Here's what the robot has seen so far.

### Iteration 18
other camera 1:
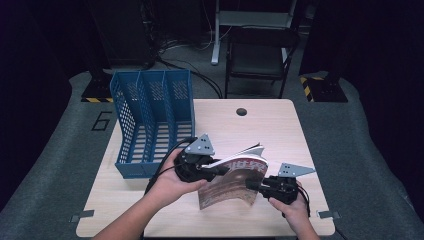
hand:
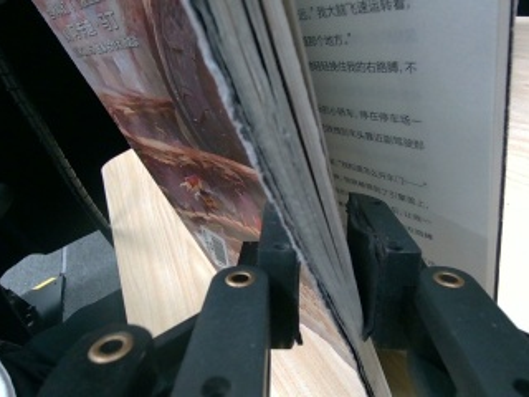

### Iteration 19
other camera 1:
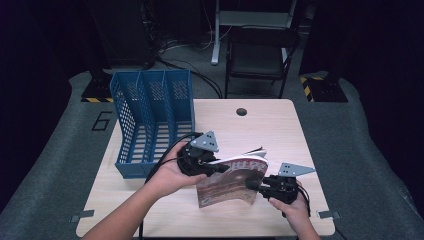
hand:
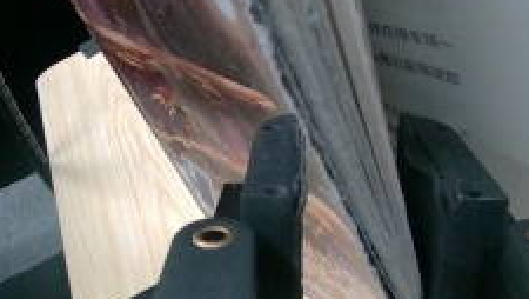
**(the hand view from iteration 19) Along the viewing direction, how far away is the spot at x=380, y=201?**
0.079 m

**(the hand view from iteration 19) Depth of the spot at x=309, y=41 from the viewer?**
0.068 m

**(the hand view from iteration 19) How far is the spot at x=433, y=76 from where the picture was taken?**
0.091 m

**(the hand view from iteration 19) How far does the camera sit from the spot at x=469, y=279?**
0.077 m

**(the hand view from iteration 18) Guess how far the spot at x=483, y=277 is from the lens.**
0.097 m

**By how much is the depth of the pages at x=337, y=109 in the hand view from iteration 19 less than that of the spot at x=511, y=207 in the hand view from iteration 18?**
0.164 m

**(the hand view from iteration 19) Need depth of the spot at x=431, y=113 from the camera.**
0.099 m

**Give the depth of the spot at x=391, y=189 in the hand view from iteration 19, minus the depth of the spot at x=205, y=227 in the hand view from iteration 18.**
-0.142 m

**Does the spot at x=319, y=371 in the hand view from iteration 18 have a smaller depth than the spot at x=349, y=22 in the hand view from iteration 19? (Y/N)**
N

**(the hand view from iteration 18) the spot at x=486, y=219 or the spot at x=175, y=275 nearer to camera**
The spot at x=486, y=219

